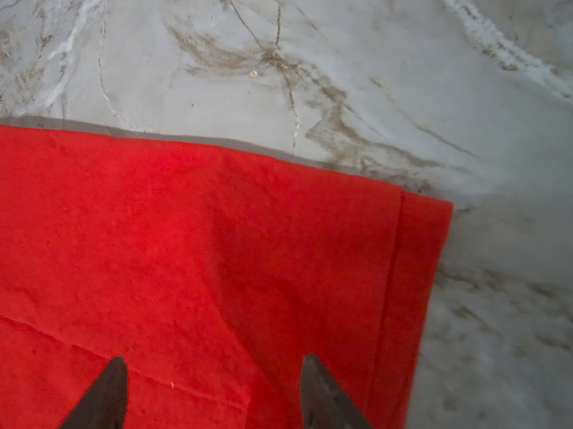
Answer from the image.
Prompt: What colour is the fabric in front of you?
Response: Red

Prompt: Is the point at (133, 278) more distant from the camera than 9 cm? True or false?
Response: True

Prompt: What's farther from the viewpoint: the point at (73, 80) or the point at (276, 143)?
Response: The point at (73, 80)

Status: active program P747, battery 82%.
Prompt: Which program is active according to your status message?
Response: The active program is P747.

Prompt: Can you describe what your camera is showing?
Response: A red cloth with a stitched hem lies on a grey and white marbled surface, with two dark gripper tips at the bottom edge.

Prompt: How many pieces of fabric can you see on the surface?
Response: One

